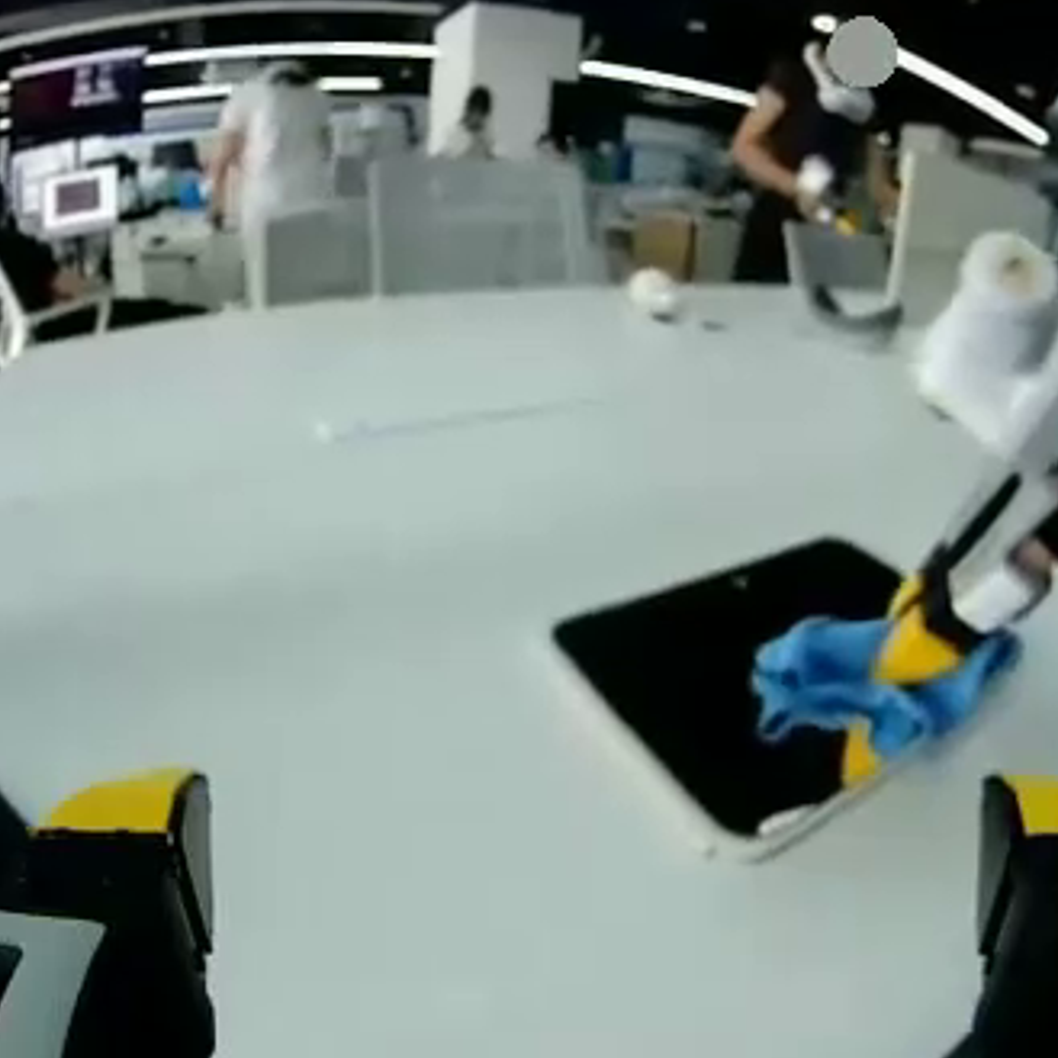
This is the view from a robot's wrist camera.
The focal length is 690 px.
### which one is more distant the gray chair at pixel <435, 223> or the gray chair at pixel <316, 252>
the gray chair at pixel <316, 252>

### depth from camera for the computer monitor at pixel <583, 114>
394.3 cm

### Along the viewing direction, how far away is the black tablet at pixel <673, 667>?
32.4 cm

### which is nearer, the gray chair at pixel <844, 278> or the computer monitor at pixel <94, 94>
the gray chair

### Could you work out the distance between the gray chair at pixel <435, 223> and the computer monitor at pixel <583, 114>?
335.3 cm

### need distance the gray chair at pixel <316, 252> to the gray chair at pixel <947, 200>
155.0 cm

